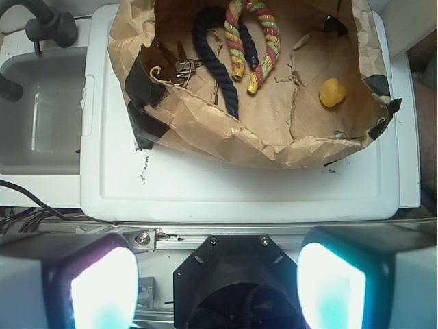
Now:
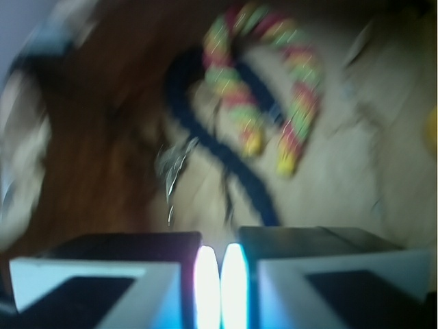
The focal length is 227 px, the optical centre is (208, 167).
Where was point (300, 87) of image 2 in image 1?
[271, 51]
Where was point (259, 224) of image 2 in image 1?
[229, 117]
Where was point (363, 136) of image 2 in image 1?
[291, 86]
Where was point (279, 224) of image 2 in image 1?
[240, 119]
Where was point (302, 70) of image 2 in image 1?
[273, 43]
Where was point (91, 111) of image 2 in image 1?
hidden
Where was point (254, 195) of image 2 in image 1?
[231, 101]
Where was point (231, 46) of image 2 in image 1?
[241, 16]
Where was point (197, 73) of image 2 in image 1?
[215, 23]
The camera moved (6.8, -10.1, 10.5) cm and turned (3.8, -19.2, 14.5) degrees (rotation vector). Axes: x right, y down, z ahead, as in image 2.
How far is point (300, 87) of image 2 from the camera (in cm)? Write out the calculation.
Same point in image 1: (271, 51)
Lens distortion: small
Corrected for the turn = (271, 51) rotated by (-3.8, 19.2, -14.5) degrees = (325, 32)
Parallax in y = 32 - 87 = -55 px
Pixels from centre = 32 - 167 = -135 px
Depth = (focal length · move down - pixels from centre · move ahead) / parallax = (227 · (-10.1) - (-135) · 10.5) / (-55) = (-2292.7 - (-1417.5)) / (-55) = -875.2 / (-55) = 15.9 cm
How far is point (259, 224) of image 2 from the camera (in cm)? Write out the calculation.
Same point in image 1: (229, 117)
Lens distortion: small
Corrected for the turn = (229, 117) rotated by (-3.8, 19.2, -14.5) degrees = (297, 115)
Parallax in y = 115 - 224 = -109 px
Pixels from centre = 115 - 167 = -52 px
Depth = (focal length · move down - pixels from centre · move ahead) / parallax = (227 · (-10.1) - (-52) · 10.5) / (-109) = (-2292.7 - (-546)) / (-109) = -1746.7 / (-109) = 16.0 cm
